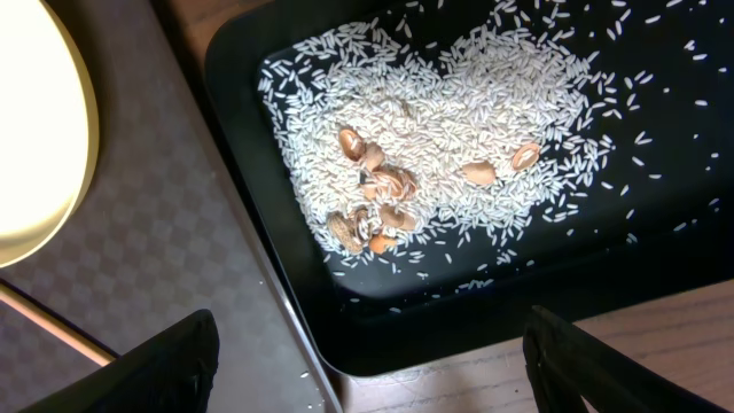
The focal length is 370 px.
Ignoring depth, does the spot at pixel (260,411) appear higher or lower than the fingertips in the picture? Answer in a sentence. The spot at pixel (260,411) is lower in the picture.
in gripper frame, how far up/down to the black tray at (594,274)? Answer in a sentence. The up/down offset of the black tray at (594,274) from the tool axis, in gripper coordinates, is 5.2 cm down.
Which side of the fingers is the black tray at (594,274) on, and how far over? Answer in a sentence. The TCP must translate sideways to align with the black tray at (594,274), by 13.0 cm right.
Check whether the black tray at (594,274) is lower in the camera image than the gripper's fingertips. No.
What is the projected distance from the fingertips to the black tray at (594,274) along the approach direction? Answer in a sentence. Along the gripper's pointing direction, the black tray at (594,274) lies ahead of the fingertips by 10.3 cm.
